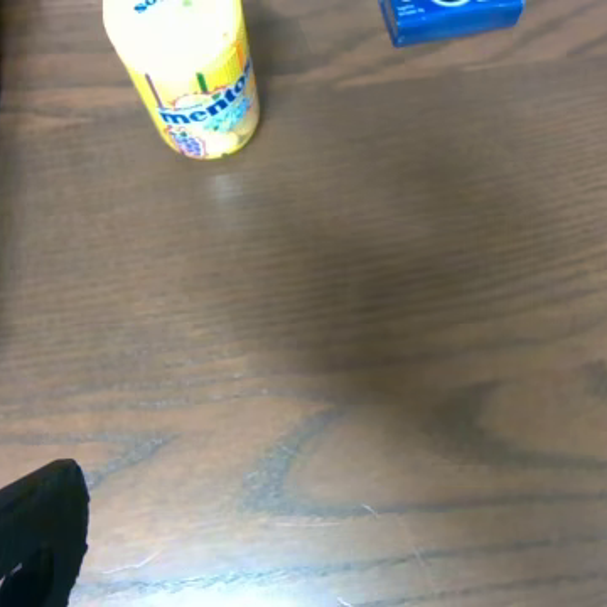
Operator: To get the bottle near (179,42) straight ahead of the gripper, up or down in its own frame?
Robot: Up
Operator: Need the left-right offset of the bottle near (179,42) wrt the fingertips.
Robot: Left 6.8 centimetres
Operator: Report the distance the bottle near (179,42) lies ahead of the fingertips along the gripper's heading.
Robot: About 16.9 centimetres
